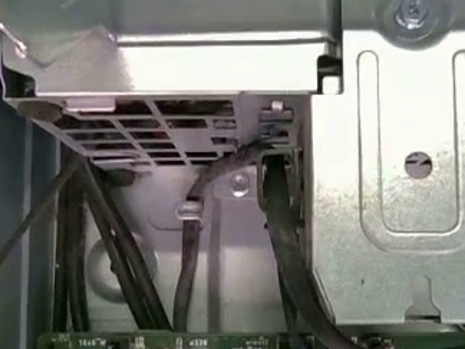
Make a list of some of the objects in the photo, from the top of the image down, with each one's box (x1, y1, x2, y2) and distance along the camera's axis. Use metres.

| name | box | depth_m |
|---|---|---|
| black cable | [172, 141, 271, 333] | 0.185 |
| black cable | [78, 164, 159, 330] | 0.218 |
| metal screw | [231, 172, 250, 198] | 0.223 |
| black cable | [63, 178, 90, 332] | 0.222 |

